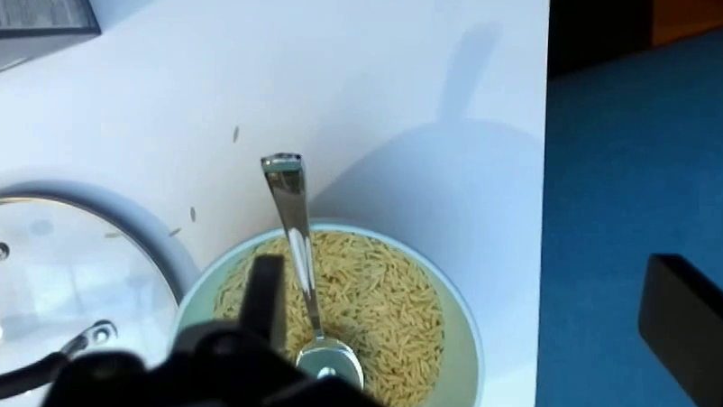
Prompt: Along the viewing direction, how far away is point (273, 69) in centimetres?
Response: 34.9cm

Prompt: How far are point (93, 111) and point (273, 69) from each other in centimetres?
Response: 10.1cm

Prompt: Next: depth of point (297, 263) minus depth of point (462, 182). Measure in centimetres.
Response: -5.6cm

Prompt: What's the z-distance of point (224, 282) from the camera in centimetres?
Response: 32.5cm

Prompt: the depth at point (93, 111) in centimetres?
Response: 35.4cm

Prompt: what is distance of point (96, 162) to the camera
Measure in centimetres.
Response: 36.1cm

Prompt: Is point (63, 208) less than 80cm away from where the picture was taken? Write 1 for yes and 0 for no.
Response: 1

